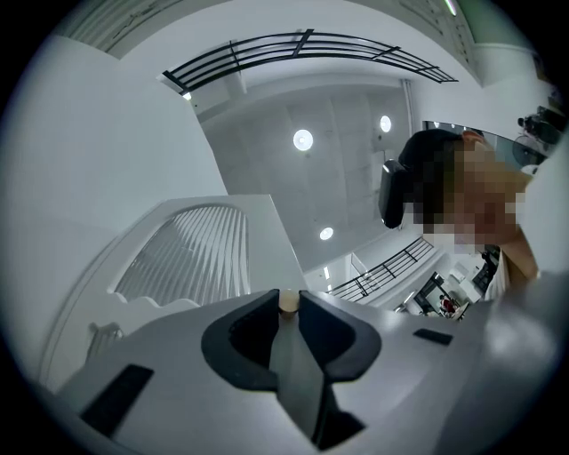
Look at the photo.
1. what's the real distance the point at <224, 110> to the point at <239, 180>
Roughly 2.24 metres.
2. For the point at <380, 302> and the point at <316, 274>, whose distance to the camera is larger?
The point at <316, 274>.
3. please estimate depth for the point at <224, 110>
Roughly 2.15 metres.
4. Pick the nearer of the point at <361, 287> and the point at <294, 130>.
The point at <294, 130>.
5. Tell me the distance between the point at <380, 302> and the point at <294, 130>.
Roughly 5.94 metres.
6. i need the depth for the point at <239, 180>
Roughly 4.18 metres.
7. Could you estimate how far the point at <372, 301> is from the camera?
Roughly 3.44 metres.
